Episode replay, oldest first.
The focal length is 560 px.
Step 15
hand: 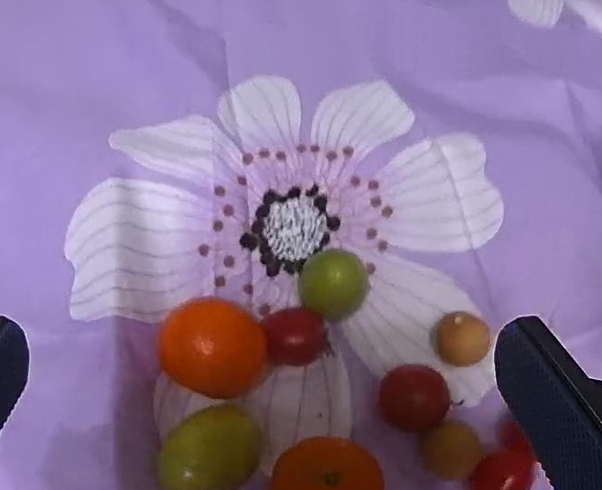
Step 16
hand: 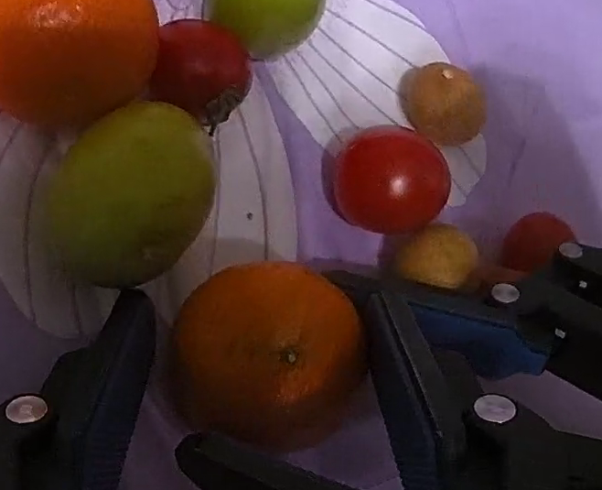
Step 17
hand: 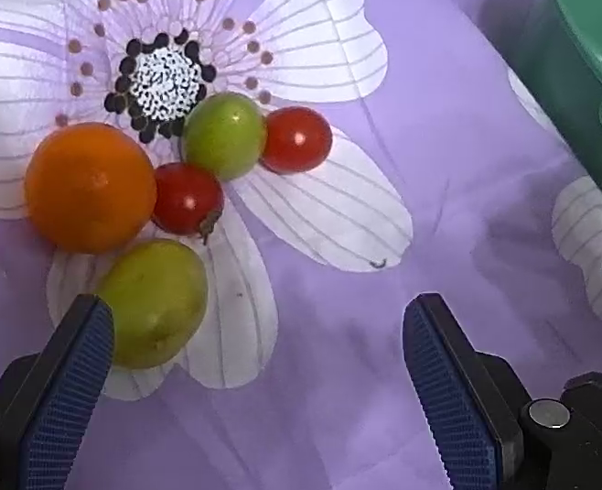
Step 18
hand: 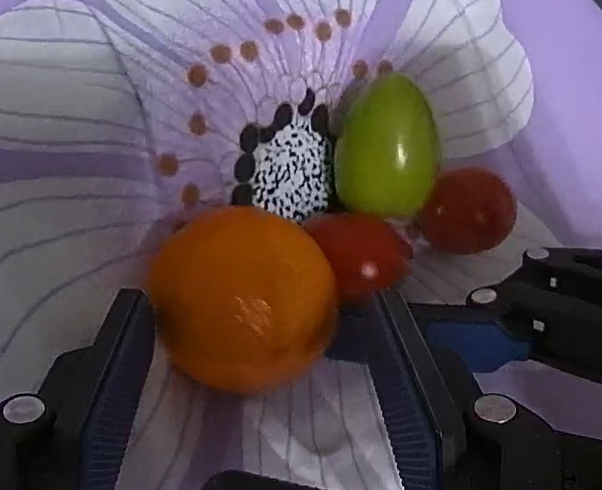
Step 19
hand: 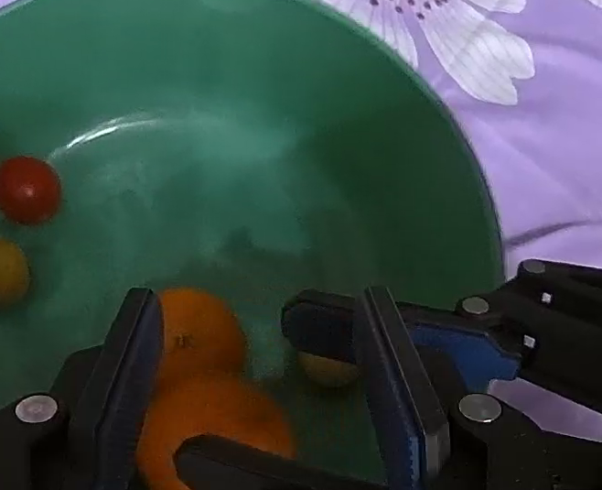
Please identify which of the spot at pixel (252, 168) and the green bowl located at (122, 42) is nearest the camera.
The green bowl located at (122, 42)
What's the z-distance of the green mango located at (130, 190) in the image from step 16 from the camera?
Around 10.5 centimetres
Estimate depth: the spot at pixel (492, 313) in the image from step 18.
Around 13.9 centimetres
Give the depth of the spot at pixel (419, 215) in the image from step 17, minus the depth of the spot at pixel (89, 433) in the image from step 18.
18.2 centimetres
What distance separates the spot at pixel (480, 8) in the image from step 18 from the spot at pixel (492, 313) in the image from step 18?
Around 12.7 centimetres
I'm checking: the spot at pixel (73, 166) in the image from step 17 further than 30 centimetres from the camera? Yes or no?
No
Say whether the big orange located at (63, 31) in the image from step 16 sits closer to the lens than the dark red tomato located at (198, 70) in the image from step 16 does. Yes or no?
Yes
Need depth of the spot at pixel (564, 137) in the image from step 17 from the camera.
Around 28.2 centimetres
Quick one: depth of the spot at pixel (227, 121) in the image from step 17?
Around 20.0 centimetres
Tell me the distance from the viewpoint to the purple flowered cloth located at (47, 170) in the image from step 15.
Around 29.5 centimetres
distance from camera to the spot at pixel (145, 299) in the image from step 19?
Around 11.1 centimetres
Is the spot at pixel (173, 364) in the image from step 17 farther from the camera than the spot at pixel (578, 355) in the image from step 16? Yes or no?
Yes
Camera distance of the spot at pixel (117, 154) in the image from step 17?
Around 17.5 centimetres
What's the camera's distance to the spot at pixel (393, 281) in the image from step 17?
Around 23.9 centimetres
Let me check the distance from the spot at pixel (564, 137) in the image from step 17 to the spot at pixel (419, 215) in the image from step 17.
Around 10.1 centimetres
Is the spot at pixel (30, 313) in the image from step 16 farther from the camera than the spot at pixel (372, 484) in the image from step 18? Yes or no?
No
